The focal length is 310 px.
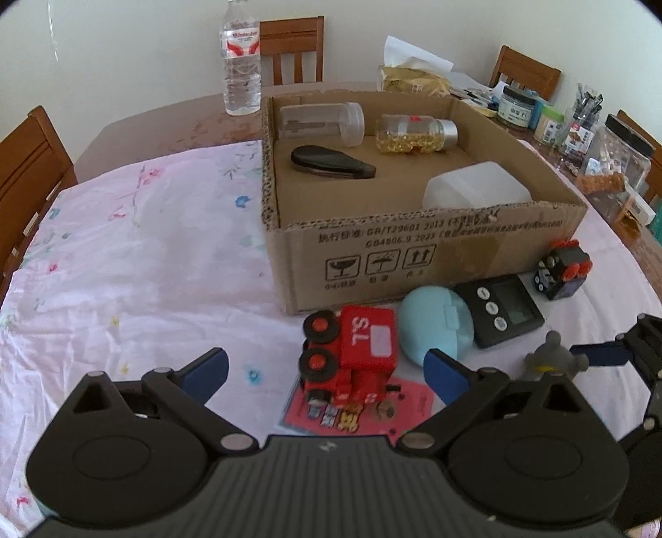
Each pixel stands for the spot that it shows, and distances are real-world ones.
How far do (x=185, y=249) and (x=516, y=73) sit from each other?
5.083 ft

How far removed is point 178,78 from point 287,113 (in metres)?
1.060

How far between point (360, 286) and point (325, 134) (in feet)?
0.668

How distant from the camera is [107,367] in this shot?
167mm

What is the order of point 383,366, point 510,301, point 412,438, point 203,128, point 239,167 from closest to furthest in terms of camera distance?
point 412,438 < point 383,366 < point 510,301 < point 239,167 < point 203,128

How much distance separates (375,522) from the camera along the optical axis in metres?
0.038

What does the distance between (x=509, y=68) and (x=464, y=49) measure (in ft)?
0.779

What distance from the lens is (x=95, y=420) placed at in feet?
0.178

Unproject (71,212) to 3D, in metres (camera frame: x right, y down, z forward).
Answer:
(-0.320, -0.082, 0.280)

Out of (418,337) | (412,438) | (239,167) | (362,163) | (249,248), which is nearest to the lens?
(412,438)

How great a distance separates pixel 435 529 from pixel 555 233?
0.237 m

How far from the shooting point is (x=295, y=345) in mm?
190

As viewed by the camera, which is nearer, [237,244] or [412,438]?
[412,438]

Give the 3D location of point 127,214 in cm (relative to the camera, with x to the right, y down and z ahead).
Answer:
(-21.0, -6.6, 26.9)

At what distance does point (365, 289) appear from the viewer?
0.194 metres

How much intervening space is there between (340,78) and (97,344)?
133.0cm

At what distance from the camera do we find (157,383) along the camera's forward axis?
3.17 inches

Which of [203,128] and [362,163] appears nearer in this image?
[362,163]

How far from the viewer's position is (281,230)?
0.145m

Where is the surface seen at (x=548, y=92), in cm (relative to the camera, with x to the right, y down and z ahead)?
(92.9, -78.2, 86.6)

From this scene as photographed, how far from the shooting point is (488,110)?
488mm

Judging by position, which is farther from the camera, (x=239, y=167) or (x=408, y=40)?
(x=408, y=40)

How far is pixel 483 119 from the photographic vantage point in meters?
0.291
